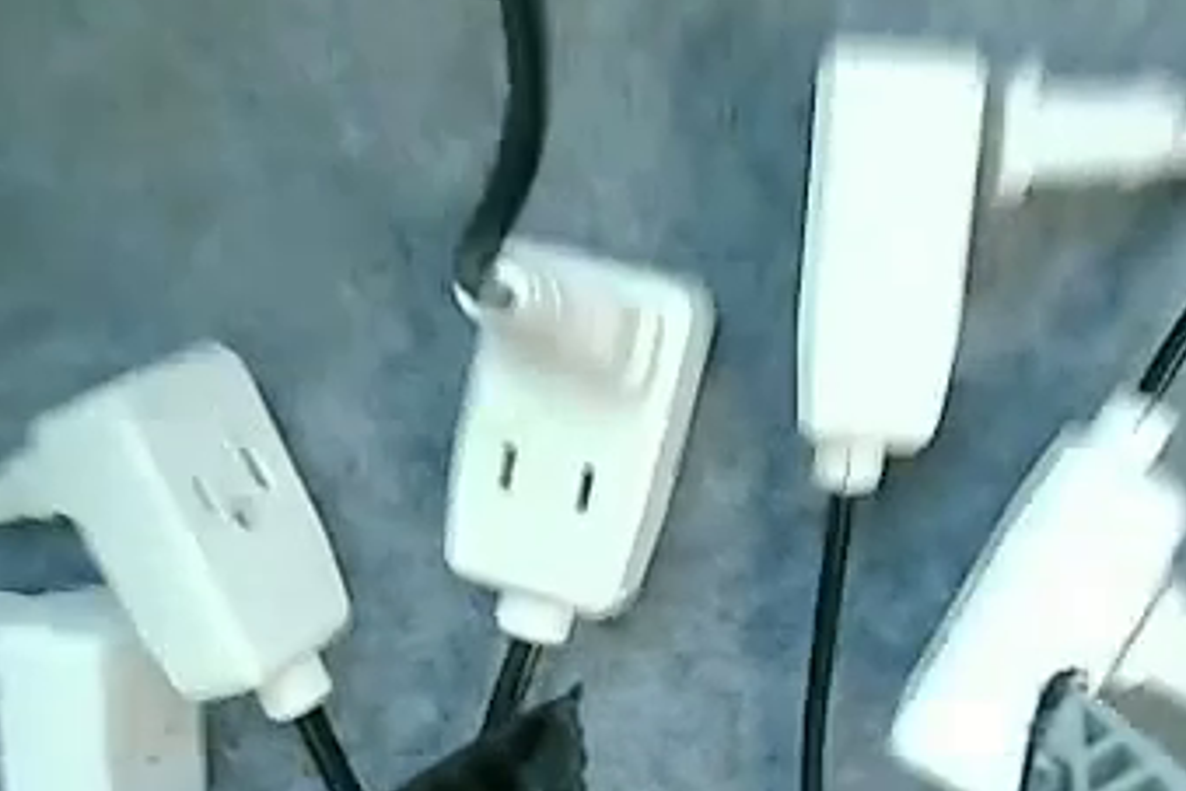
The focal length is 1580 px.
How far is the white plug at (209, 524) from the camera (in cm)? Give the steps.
Actual size: about 5.4 cm
Edges: (54, 410), (345, 624)
Apparent size = sqrt((345 - 54)^2 + (624 - 410)^2) = 361 px
Distance from the camera = focal length * actual size / apparent size = 1580 * 5.4 / 361 = 23.6 cm
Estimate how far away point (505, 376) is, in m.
0.225
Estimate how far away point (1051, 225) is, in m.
0.227
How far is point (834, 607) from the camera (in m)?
0.239
